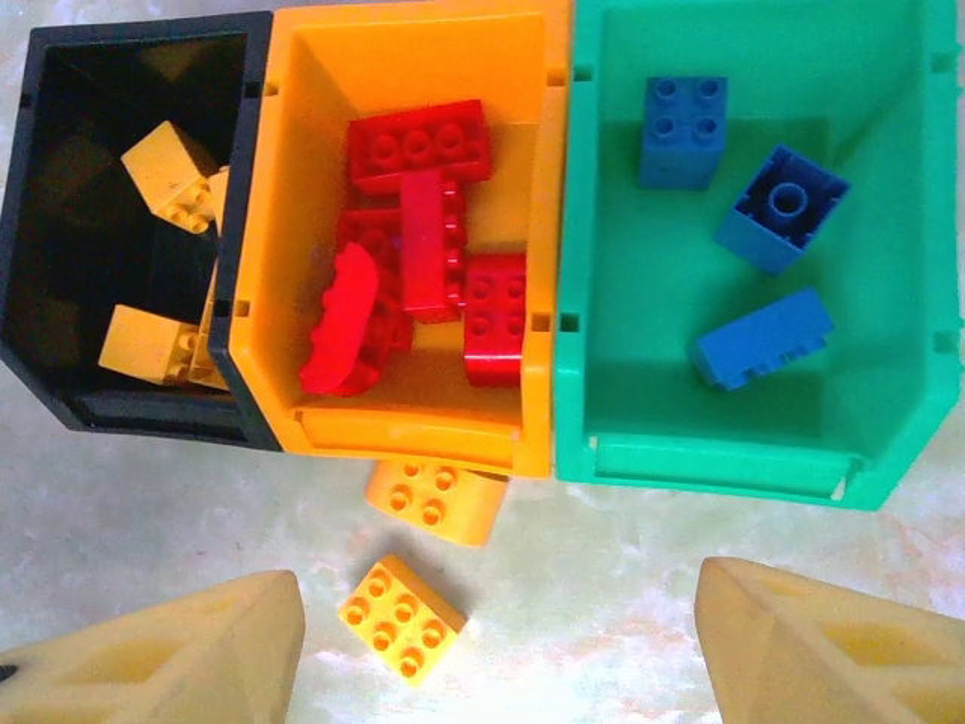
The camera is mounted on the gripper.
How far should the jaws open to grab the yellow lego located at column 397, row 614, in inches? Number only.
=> 1.9
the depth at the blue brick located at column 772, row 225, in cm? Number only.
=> 22.8
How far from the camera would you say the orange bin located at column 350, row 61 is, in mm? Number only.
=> 246
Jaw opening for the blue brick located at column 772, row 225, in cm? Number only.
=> 3.1
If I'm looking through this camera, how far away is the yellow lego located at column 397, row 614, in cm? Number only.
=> 25.7
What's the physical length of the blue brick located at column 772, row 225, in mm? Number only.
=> 44
